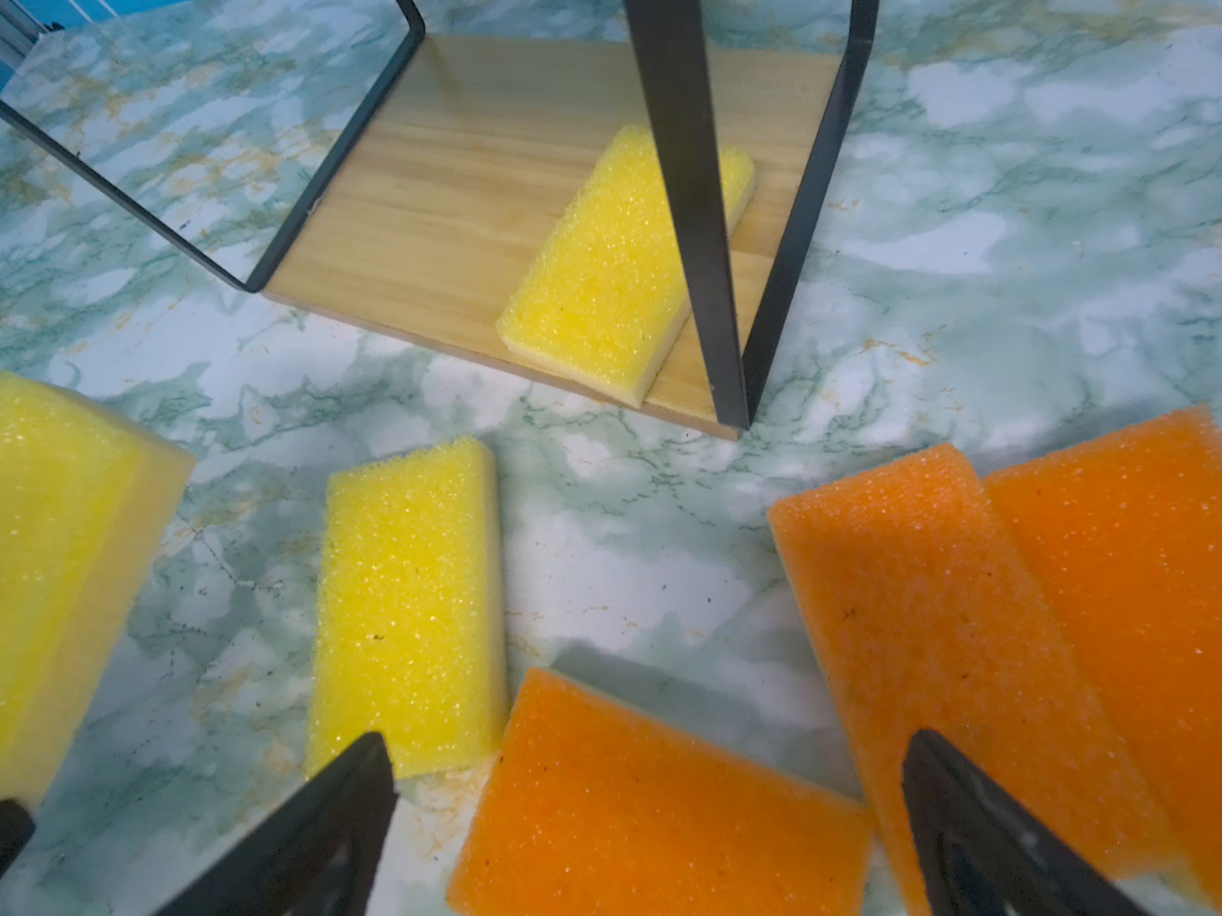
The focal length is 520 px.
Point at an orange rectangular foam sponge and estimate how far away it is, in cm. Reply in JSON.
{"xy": [1209, 623], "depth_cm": 14.7}
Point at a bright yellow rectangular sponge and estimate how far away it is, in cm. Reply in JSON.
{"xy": [412, 591], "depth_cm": 20.3}
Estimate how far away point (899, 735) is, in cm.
15.3
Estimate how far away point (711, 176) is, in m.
0.10
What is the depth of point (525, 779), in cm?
17.3
